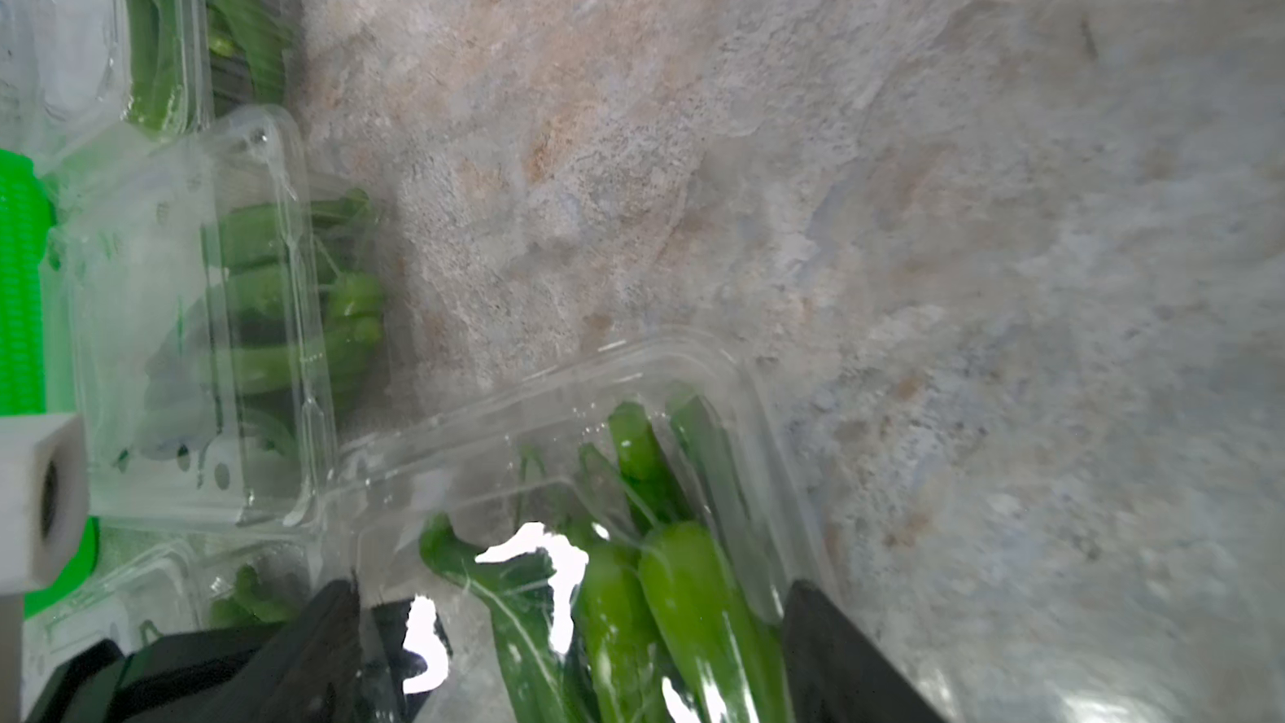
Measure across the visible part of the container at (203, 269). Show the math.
Physical span ≈ 12.3 cm
Edges: (70, 337), (381, 308)
Apparent span = sqrt((381 - 70)^2 + (337 - 308)^2) = 312 px
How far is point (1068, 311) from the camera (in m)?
0.123
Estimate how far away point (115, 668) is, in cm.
15.2
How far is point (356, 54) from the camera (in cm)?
24.3
